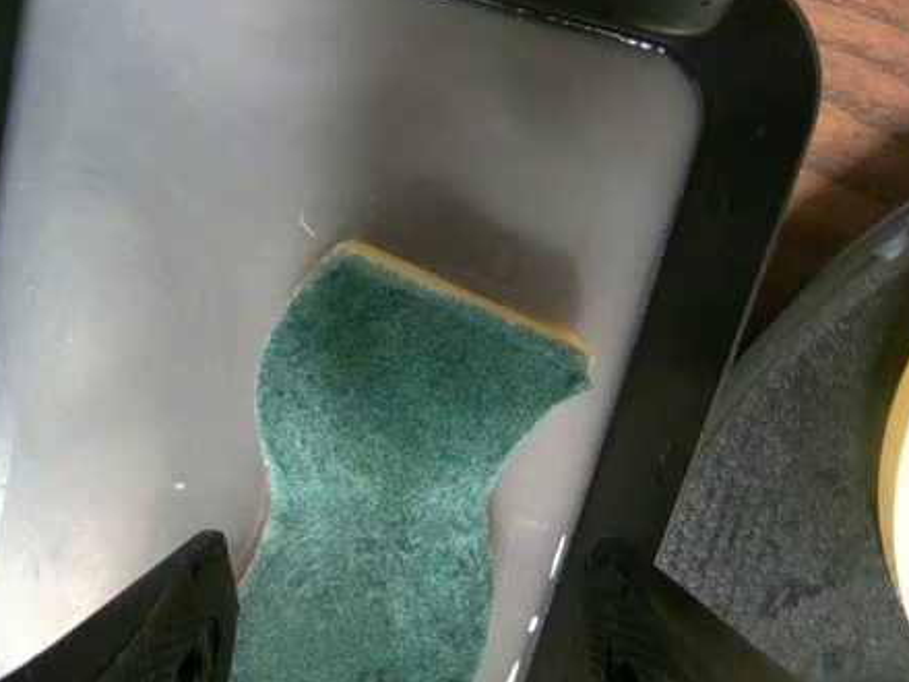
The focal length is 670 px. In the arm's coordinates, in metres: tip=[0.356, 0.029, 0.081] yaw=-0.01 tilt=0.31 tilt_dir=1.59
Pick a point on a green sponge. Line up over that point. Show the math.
Green sponge: at (410, 381)
Going straight down, the gripper lands at: (406, 440)
Gap right in the image ≈ 0.001 m
Gap up in the image ≈ 0.014 m
Image right, in the arm's axes = (cos(yaw), sin(yaw)) = (cos(-0.01), sin(-0.01)) = (1.000, -0.010)
Image up, in the arm's axes = (-sin(yaw), cos(yaw)) = (0.010, 1.000)
Move = gap right × image right + gap up × image up = 0.001 × (1.000, -0.010) + 0.014 × (0.010, 1.000) = (0.001, 0.014) m
New position = tip + move = (0.356, 0.029) + (0.001, 0.014) = (0.357, 0.043) m
Distance to move = √(0.001² + 0.014²) = 0.014 m
Lined up already (within 0.02 m)? 0.014 < 0.02, so yes
